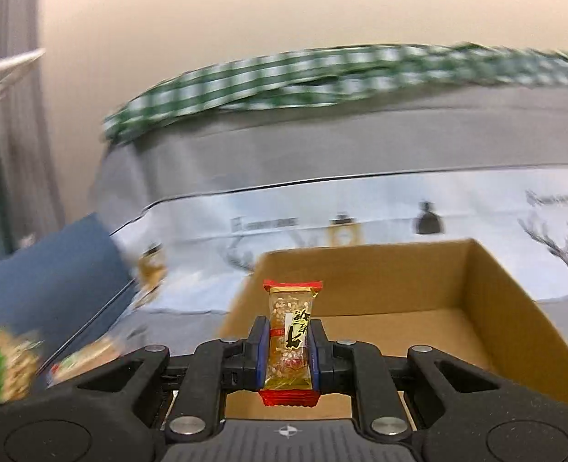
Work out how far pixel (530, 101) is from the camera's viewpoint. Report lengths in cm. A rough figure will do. It's 57cm away.
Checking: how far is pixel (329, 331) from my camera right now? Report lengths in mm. I'd estimate 439mm.
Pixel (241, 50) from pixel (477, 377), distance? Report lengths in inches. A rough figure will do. The distance is about 35in.
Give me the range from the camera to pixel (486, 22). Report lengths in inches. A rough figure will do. Depth: 26in.
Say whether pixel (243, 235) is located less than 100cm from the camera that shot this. yes
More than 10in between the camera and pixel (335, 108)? yes
